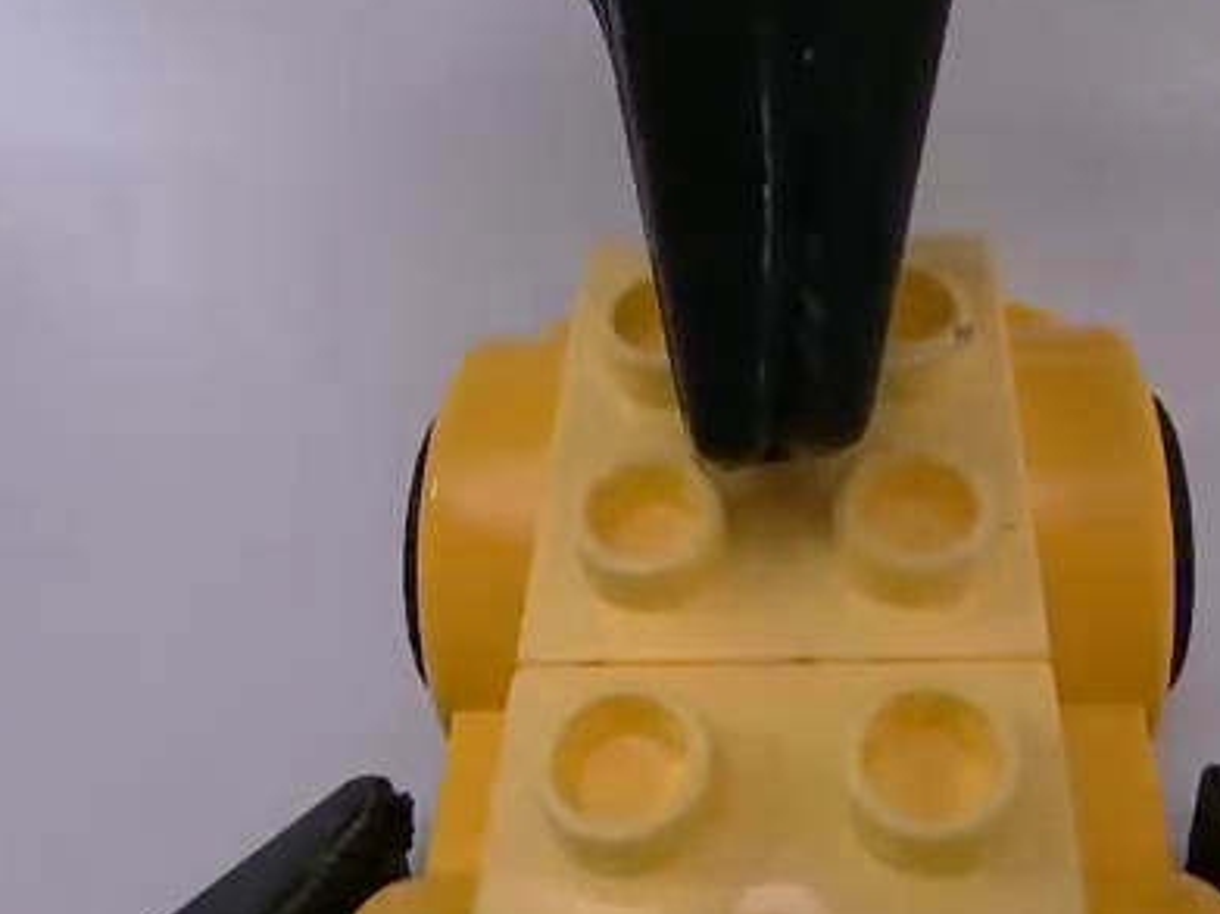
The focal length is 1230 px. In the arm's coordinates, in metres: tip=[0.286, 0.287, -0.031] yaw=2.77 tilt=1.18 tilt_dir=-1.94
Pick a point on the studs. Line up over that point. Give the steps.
Studs: pixel (915, 525)
Going straight down, the gripper lands at: (802, 846)
Gap right in the image: about 0.008 m
Gap up in the image: about 0.009 m
Image right, in the arm's axes = (cos(yaw), sin(yaw)) = (cos(2.77), sin(2.77)) = (-0.932, 0.363)
Image up, in the arm's axes = (-sin(yaw), cos(yaw)) = (-0.363, -0.932)
Move = gap right * image right + gap up * image up = 0.008 * (-0.932, 0.363) + 0.009 * (-0.363, -0.932) = (-0.011, -0.005) m
Goal = tip + move = (0.286, 0.287) + (-0.011, -0.005) = (0.275, 0.282) m
Length of the move = sqrt((-0.011)^2 + (-0.005)^2) = 0.012 m
Lined up to begin with (within 0.02 m)? 0.012 < 0.02, so yes
